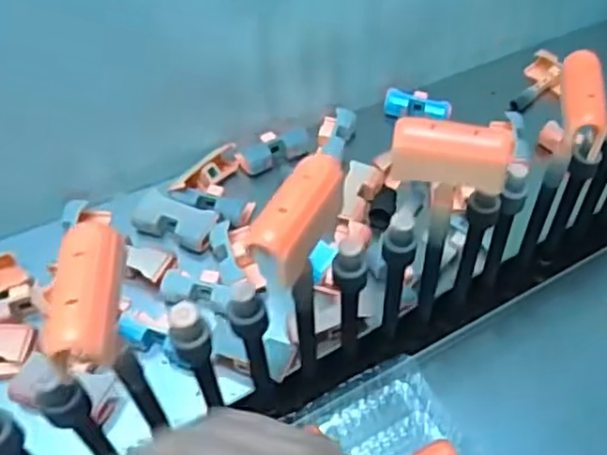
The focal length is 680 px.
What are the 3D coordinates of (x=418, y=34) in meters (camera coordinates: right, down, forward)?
(0.137, -0.223, 0.789)

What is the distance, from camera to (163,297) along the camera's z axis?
66.0 cm

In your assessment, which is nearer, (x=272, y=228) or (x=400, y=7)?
(x=272, y=228)

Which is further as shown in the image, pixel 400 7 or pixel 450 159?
pixel 400 7

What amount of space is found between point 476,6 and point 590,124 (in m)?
0.410

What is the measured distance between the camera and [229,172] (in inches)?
29.71

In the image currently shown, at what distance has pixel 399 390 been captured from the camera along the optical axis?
0.571 meters

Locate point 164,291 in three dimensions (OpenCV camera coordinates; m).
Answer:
(-0.118, 0.059, 0.659)

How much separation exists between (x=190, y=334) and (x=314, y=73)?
0.390 m

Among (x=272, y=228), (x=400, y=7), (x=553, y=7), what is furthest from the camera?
(x=553, y=7)

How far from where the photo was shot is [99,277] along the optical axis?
0.376 meters

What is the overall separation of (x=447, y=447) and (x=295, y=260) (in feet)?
0.740

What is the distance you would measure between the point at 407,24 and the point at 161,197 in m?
0.326

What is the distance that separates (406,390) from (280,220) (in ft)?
0.826

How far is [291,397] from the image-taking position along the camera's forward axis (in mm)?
583

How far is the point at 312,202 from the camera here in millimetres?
403

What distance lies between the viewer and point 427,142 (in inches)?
17.27

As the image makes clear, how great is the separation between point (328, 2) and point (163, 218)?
0.271 metres

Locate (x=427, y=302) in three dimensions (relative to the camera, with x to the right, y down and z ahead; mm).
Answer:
(110, 66, 589)

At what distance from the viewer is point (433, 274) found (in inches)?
21.78

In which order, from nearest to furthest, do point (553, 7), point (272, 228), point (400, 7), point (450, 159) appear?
1. point (272, 228)
2. point (450, 159)
3. point (400, 7)
4. point (553, 7)

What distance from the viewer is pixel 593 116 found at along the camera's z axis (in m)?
0.441
